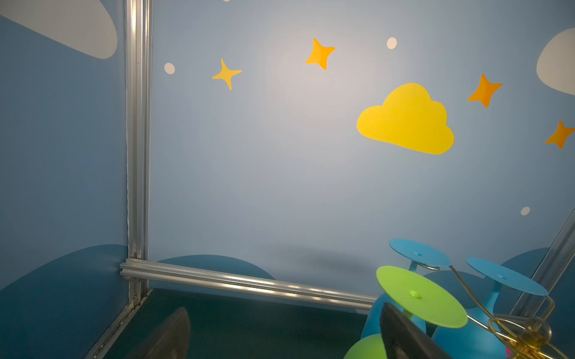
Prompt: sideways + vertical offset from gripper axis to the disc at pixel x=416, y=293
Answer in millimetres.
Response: It's 129 mm right and 73 mm down in the gripper's frame.

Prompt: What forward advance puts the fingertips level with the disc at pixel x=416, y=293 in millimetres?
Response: About 72 mm.

